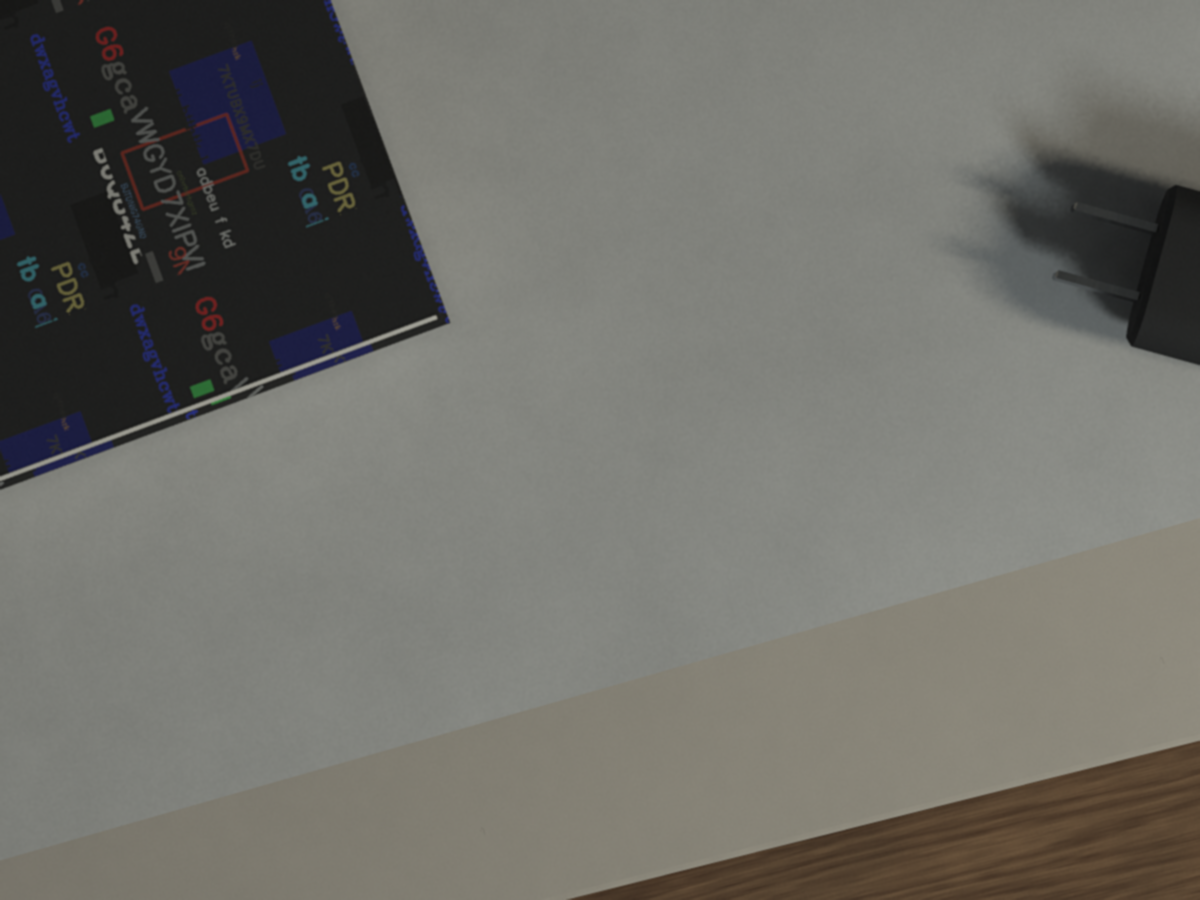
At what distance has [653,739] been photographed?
4.472 feet

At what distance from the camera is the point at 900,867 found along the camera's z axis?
7.310ft

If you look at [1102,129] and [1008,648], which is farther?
[1008,648]

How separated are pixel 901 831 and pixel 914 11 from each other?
4.739 feet

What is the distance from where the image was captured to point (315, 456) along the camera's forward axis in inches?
31.93

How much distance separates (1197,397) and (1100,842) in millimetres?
1439

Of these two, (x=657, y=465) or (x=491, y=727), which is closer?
(x=657, y=465)

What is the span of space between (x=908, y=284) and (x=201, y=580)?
0.140 m

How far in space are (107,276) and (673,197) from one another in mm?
107

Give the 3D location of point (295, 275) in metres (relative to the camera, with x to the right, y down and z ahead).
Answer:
(-0.053, -0.030, 0.776)

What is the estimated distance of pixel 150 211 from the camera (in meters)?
0.776

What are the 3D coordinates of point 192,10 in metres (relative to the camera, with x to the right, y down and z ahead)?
(-0.071, -0.077, 0.777)

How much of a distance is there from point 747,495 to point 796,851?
1433 mm

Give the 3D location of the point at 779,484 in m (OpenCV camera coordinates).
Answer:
(0.033, 0.006, 0.811)

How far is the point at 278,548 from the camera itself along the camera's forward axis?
0.811 metres

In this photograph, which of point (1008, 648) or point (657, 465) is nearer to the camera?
point (657, 465)

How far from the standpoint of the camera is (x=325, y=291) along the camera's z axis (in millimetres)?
776

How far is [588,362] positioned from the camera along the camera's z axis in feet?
2.662

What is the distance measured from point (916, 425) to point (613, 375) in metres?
0.056

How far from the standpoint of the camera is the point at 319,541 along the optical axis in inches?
31.91

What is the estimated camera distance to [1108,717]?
4.473 ft
